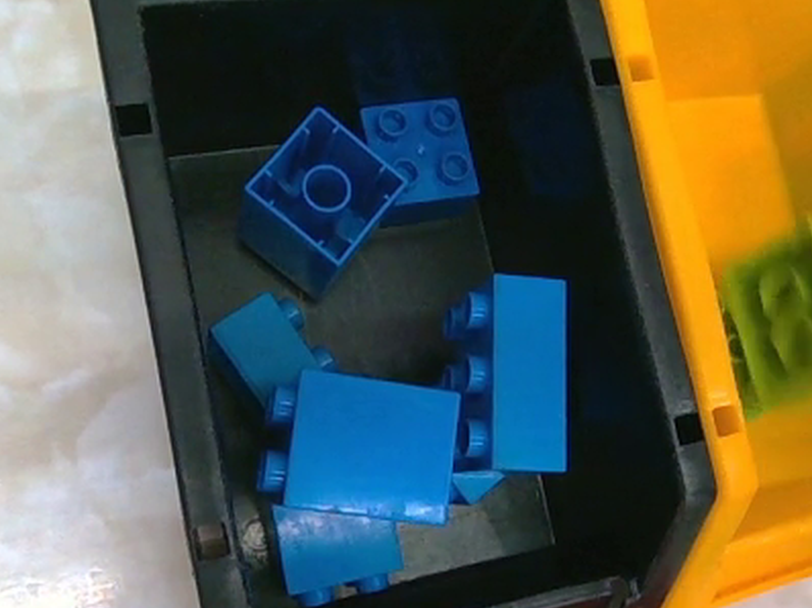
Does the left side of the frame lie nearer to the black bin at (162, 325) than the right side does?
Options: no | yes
yes
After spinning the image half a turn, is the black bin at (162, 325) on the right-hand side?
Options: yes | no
yes
